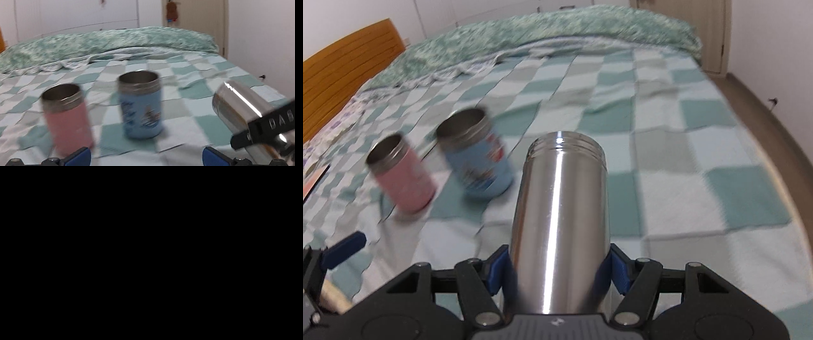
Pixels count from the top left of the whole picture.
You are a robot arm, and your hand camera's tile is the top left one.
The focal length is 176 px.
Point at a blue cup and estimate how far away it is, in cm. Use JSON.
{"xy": [140, 105], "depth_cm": 28.9}
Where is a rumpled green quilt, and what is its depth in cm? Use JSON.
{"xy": [110, 47], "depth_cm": 96.0}
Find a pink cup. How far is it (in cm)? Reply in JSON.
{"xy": [67, 117], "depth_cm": 25.3}
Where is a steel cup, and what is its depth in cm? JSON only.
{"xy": [240, 110], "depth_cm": 19.3}
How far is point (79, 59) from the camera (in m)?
0.93
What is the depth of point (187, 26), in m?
2.07
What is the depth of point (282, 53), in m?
1.27
